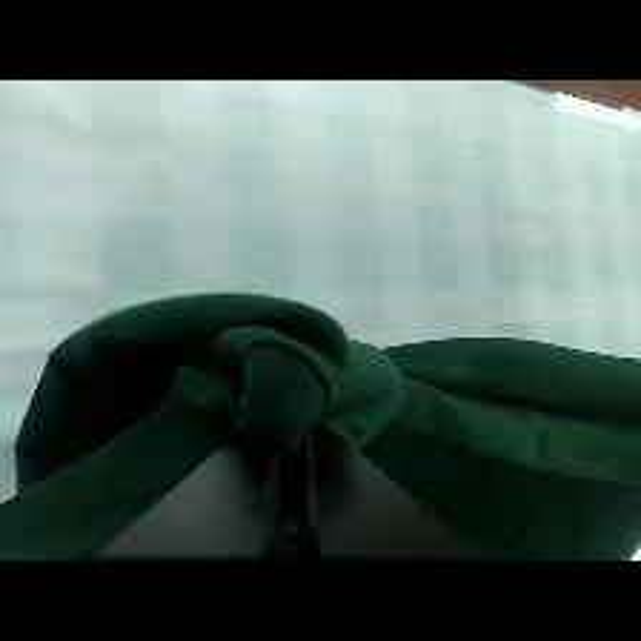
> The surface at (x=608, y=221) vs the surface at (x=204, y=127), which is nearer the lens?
the surface at (x=204, y=127)
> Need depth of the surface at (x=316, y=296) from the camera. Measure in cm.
41.0 centimetres
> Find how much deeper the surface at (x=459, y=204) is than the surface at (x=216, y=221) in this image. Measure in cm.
13.0 centimetres
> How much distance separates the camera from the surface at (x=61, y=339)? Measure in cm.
31.3 centimetres
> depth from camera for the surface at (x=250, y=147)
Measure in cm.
38.9 centimetres
